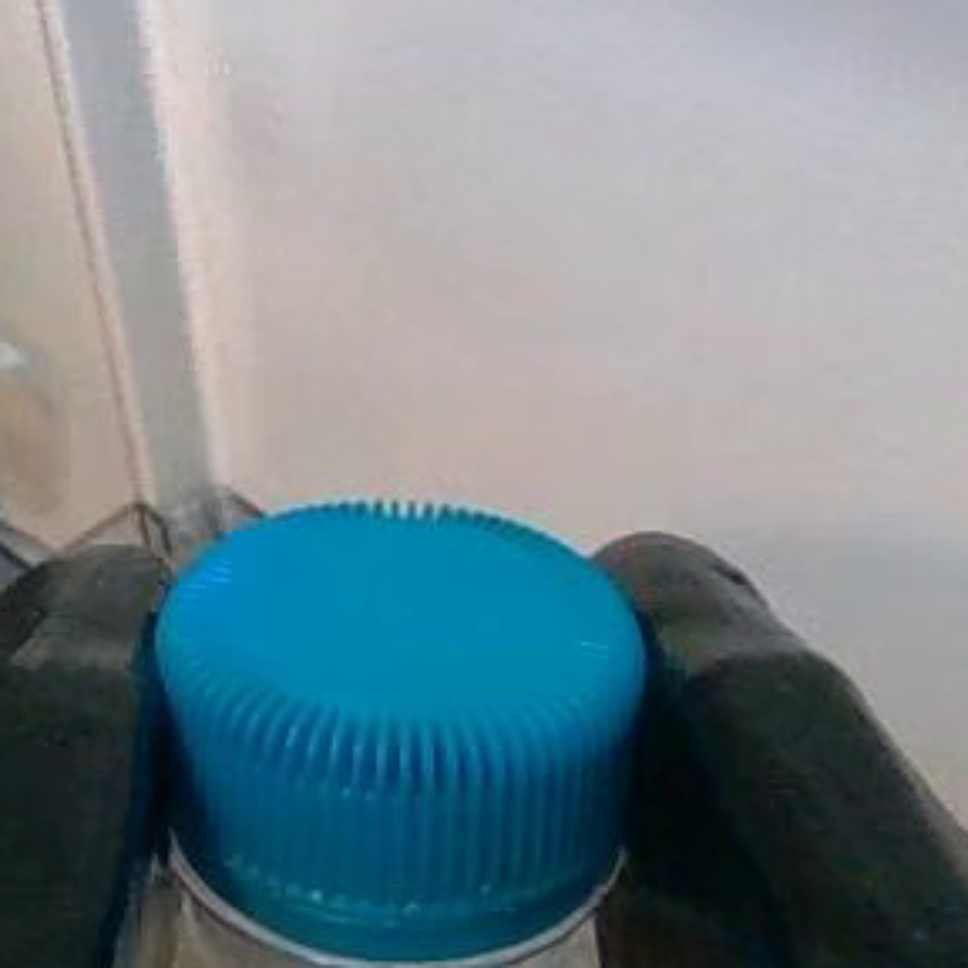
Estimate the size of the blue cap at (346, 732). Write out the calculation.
Physical size ≈ 2.5 cm
Endpoints: (176, 732), (630, 732)
Size in the image = 630 - 176 = 454 px
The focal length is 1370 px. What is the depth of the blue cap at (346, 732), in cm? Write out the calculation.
Depth = focal length × physical size / size in the image = 1370 × 2.5 / 454 = 7.5 cm
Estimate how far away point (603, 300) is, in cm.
27.6
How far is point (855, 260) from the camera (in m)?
0.22
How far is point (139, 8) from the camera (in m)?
0.37
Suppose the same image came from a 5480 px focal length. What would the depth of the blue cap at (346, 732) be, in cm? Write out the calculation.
Depth = focal length × physical size / size in the image = 5480 × 2.5 / 454 = 30.2 cm
